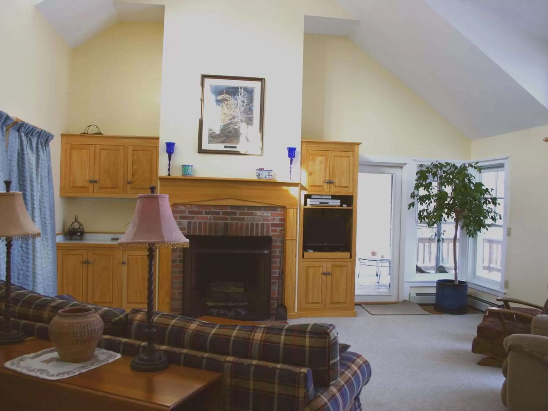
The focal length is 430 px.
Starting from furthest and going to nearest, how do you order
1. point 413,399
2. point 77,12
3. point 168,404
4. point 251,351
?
point 77,12 > point 413,399 > point 251,351 > point 168,404

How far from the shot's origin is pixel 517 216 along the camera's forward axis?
5.27m

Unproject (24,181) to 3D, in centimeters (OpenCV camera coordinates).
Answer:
(-226, -21, 394)

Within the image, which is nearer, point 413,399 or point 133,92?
point 413,399

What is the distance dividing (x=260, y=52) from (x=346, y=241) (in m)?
2.60

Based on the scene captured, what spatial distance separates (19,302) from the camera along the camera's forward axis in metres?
2.39

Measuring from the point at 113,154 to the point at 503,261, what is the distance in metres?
5.06

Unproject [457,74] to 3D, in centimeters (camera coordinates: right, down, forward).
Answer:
(223, -159, 523)

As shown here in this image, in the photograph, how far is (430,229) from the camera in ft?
20.5

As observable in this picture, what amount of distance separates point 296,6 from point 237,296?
141 inches

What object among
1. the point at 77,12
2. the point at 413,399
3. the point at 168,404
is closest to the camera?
the point at 168,404

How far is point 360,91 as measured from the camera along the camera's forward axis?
6.08 metres

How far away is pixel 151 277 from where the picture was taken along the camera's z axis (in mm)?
2011

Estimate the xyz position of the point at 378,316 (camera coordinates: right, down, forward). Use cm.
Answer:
(132, 140, 544)

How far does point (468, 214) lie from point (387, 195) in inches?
45.3

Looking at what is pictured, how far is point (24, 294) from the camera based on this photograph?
2.44 meters

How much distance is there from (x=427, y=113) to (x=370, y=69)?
1.05 meters

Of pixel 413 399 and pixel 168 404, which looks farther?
pixel 413 399

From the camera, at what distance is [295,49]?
17.3 ft

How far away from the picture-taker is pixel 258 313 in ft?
16.7

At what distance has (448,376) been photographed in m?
3.61

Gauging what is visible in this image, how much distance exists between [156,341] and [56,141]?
3.92m
